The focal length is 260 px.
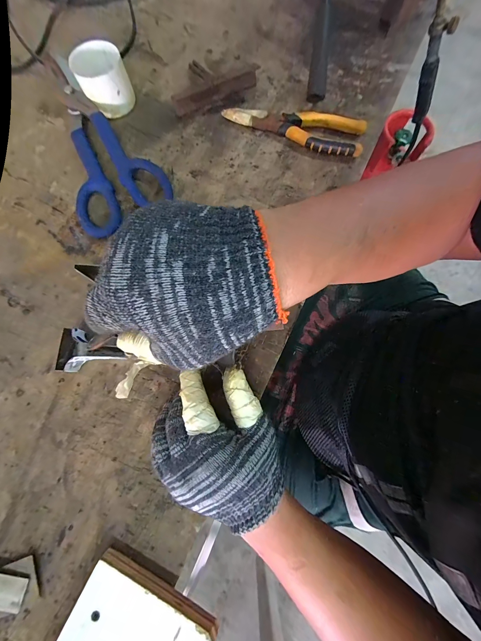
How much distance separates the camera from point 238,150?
352 millimetres

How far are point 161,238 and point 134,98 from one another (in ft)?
1.275

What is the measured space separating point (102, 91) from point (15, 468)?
0.466 metres

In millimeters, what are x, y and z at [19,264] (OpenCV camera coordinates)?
(-275, -70, 320)

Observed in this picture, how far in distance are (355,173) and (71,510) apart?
50.8 centimetres

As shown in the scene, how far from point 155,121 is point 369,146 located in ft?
0.989

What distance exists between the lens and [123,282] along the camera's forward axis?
0.118 m

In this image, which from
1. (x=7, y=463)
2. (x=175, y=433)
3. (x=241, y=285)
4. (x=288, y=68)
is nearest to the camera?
(x=241, y=285)

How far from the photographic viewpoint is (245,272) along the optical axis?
12.3 cm

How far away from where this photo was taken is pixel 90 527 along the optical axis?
0.253 meters

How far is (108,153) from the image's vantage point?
346 mm

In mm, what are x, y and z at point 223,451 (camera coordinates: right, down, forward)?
(-13, 103, 202)

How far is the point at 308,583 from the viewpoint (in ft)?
0.701

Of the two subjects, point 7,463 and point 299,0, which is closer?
point 7,463

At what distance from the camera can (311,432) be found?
15.33 inches

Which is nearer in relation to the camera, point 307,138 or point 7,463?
point 7,463

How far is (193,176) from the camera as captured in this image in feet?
1.122

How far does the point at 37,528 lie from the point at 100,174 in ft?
1.329

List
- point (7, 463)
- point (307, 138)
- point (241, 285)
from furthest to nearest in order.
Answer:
point (307, 138) → point (7, 463) → point (241, 285)

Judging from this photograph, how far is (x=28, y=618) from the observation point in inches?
9.23

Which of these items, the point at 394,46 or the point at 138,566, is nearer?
the point at 138,566

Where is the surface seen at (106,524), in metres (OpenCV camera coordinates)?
(-0.132, 0.201, 0.254)

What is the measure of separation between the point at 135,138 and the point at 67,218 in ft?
0.490
